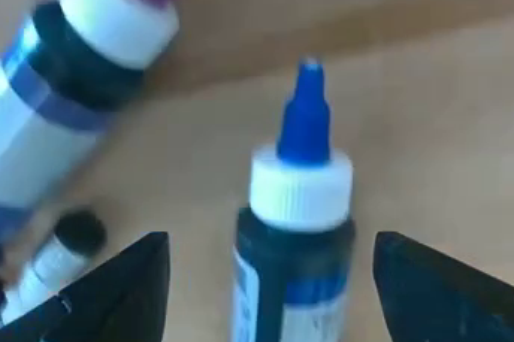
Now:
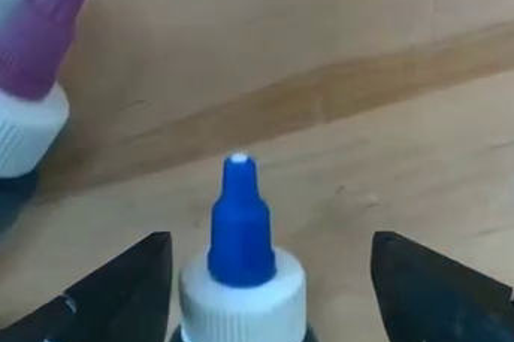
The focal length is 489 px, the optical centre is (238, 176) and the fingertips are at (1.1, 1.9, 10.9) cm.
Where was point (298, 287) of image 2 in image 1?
[346, 177]
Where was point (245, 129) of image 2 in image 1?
[313, 51]
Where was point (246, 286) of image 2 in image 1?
[305, 167]
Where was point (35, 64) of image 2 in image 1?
out of view
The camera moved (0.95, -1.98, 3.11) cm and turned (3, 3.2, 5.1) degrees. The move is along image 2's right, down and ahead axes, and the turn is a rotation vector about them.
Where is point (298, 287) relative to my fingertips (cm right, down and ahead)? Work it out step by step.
Match in image 1: (346, 177)
Lens distortion: small
With the camera's turn undone = (346, 177) rotated by (-3, -3.2, -5.1) degrees = (319, 194)
Shift in y = 194 - 287 = -93 px
Pixels from centre = 194 - 176 = 18 px
Depth = (focal length * move down - pixels from centre * move ahead) / shift = (489 * (-1.98) - 18 * 3.11) / (-93) = (-968.22 - 55.98) / (-93) = -1024.2 / (-93) = 11.0 cm
Right of the camera = (x - centre x) * depth / focal length = (298 - 238) * 11.0 / 489 = 1.3 cm
Down from the camera = (y - centre y) * depth / focal length = (287 - 176) * 11.0 / 489 = 2.5 cm
From the fingertips = (right, down, depth) - fingertips = (1.3, 2.5, 11.0) - (1.1, 1.9, 10.9) = (0.2, 0.6, 0.1) cm
Between the fingers? yes
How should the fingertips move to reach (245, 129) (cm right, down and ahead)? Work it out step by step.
Match in image 1: (313, 51)
Lens distortion: small
With the camera's turn undone = (313, 51) rotated by (-3, -3.2, -5.1) degrees = (275, 74)
Shift in y = 74 - 129 = -55 px
Pixels from centre = 74 - 176 = -102 px
Depth = (focal length * move down - pixels from centre * move ahead) / shift = (489 * (-1.98) - (-102) * 3.11) / (-55) = (-968.22 - (-317.22)) / (-55) = -651 / (-55) = 11.8 cm
Right of the camera = (x - centre x) * depth / focal length = (245 - 238) * 11.8 / 489 = 0.2 cm
Down from the camera = (y - centre y) * depth / focal length = (129 - 176) * 11.8 / 489 = -1.1 cm
From the fingertips = (right, down, depth) - fingertips = (0.2, -1.1, 11.8) - (1.1, 1.9, 10.9) = (-0.9, -3.0, 0.9) cm
Between the fingers? no
